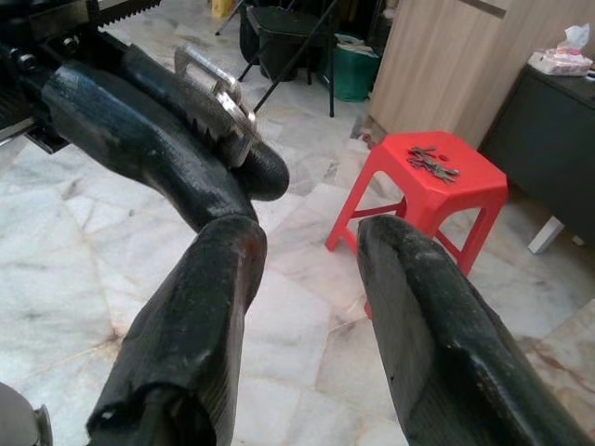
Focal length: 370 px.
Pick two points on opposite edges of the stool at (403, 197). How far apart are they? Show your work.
Real span ≈ 39.2 cm
Opposite edges: (359, 176), (485, 238)
Span in pixels = √((485 − 359)² + (238 − 176)²) = 140 px
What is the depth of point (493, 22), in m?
1.164
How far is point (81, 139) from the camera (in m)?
0.116
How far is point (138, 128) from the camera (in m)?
0.111
